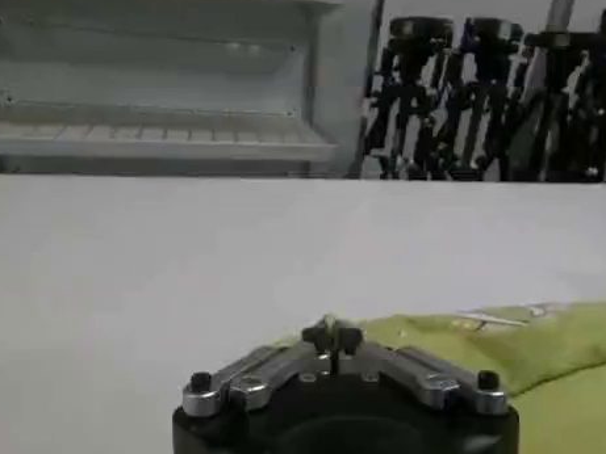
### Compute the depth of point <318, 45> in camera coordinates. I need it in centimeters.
129.0 cm.

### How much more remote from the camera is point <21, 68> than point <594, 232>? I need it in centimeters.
63.6 cm.

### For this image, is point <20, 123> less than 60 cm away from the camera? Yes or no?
No.

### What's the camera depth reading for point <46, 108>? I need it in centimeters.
117.8 cm.

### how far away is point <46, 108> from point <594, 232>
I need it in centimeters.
128.6 cm.

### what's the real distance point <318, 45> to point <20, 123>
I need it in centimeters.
81.9 cm.

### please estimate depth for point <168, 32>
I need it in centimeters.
122.7 cm.

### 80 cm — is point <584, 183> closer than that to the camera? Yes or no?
No.

